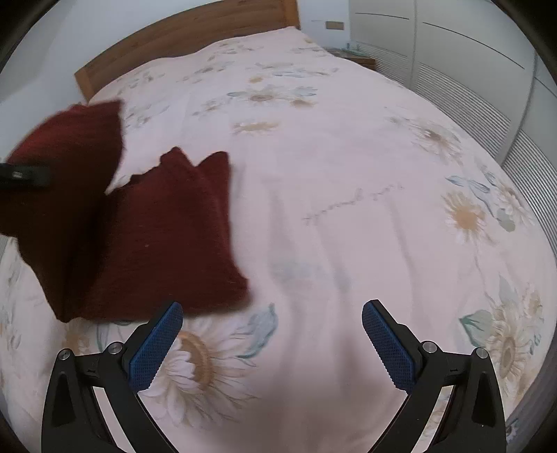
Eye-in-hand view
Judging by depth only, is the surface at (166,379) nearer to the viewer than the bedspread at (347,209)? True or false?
True.

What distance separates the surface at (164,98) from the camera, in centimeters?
Roughly 62.0 cm.

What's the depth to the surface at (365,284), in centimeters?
Roughly 18.2 cm.

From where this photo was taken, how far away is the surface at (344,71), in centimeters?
Roughly 53.7 cm.

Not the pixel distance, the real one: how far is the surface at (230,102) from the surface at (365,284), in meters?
Roughly 0.482 m.

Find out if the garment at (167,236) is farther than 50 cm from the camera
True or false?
False.

